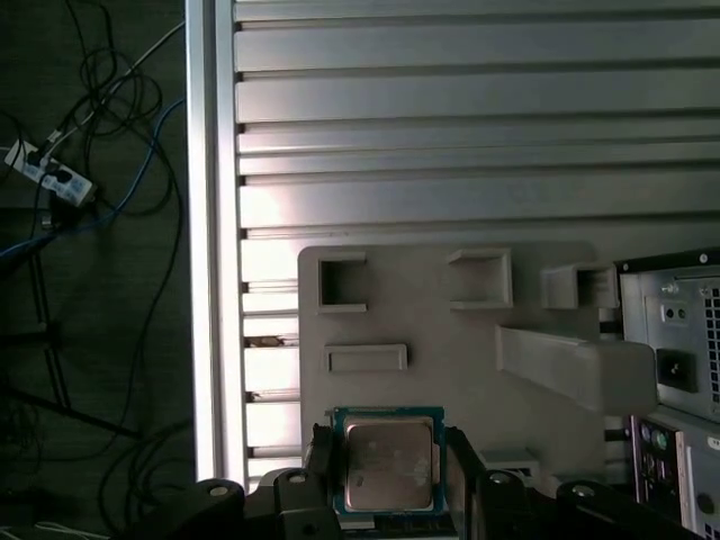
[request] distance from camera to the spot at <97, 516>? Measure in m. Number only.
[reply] 1.133
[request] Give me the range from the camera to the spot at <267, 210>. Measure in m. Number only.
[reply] 0.329
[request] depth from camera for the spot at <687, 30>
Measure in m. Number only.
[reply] 0.339
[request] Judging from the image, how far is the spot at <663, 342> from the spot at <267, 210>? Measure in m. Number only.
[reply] 0.292
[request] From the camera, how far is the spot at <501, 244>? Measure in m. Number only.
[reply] 0.327
